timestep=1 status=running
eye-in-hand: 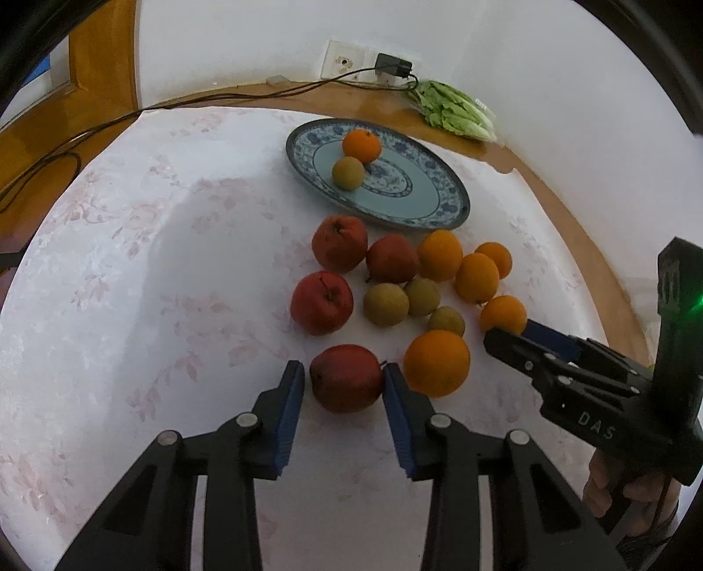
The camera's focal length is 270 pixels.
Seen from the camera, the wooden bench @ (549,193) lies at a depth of 44 cm.
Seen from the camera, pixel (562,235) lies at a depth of 34 cm.
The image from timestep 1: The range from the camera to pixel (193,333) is 12 cm.
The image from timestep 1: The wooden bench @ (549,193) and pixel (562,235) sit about 19 cm from each other.
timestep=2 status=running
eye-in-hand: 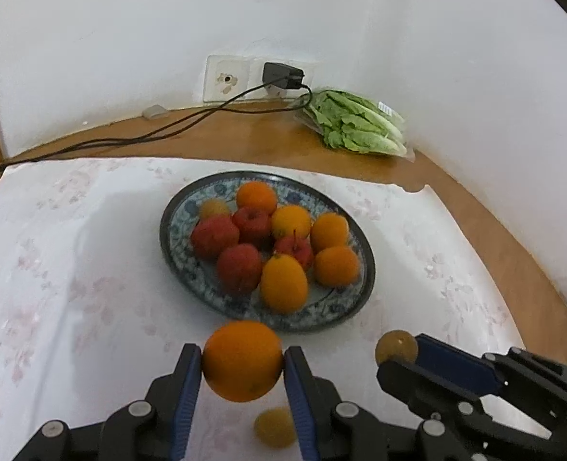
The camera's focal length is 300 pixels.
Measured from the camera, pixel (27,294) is 14 cm away.
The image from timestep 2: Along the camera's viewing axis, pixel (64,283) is 16 cm out.
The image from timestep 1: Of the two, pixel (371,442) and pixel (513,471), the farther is pixel (371,442).
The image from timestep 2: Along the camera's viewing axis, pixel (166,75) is 39 cm out.
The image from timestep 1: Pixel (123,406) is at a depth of 9 cm.
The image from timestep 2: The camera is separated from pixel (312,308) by 20 cm.
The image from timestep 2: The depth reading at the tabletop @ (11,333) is 12 cm.
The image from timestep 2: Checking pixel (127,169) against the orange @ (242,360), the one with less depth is the orange @ (242,360).
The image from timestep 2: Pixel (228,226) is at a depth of 20 cm.
